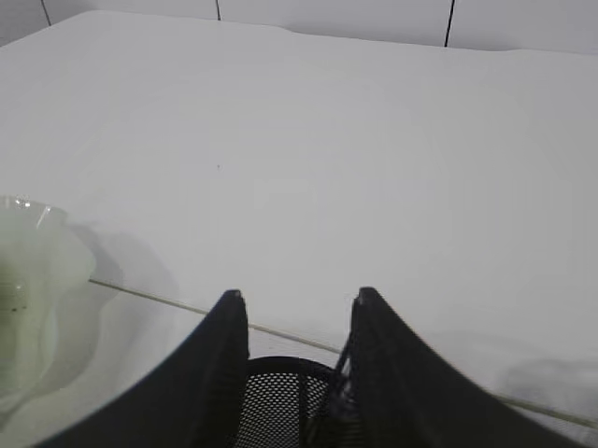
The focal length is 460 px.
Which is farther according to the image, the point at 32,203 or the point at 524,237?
the point at 524,237

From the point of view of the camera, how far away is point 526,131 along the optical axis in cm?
50.3

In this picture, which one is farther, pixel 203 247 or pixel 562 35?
pixel 562 35

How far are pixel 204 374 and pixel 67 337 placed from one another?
0.28 meters

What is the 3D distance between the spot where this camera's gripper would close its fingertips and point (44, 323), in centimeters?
20.1

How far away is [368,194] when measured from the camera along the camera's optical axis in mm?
426

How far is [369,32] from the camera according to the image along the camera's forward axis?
750mm

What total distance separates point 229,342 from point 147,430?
0.097 feet

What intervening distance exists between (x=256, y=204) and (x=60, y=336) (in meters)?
0.18

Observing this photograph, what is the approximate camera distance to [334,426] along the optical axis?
185mm

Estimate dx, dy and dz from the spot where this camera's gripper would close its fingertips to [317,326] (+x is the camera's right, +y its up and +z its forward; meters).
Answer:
(0.012, -0.056, 0.190)

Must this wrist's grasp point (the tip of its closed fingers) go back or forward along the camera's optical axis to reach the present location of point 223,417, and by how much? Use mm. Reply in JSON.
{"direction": "back", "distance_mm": 33}

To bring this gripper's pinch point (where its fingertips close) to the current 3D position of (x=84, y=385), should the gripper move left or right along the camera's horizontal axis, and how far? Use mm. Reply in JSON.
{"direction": "left", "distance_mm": 132}

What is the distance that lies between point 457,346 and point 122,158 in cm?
37.8

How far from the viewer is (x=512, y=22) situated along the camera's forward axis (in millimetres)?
673

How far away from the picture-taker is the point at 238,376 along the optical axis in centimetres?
10.2

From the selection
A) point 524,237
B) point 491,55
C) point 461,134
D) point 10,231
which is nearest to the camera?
point 10,231

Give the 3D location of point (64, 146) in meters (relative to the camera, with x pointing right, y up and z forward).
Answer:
(-0.264, 0.068, 0.515)

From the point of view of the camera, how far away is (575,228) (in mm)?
379

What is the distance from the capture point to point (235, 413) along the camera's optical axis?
0.10 meters

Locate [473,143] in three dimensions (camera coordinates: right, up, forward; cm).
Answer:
(18.3, 6.8, 48.9)

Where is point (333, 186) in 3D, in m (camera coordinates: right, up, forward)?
(0.031, 0.020, 0.438)

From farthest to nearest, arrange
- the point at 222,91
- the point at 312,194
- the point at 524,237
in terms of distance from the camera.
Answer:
the point at 222,91, the point at 312,194, the point at 524,237

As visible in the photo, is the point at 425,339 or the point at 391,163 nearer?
the point at 425,339

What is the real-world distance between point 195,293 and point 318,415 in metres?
0.17

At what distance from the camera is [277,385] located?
0.18 meters

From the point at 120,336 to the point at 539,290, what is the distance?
0.962ft
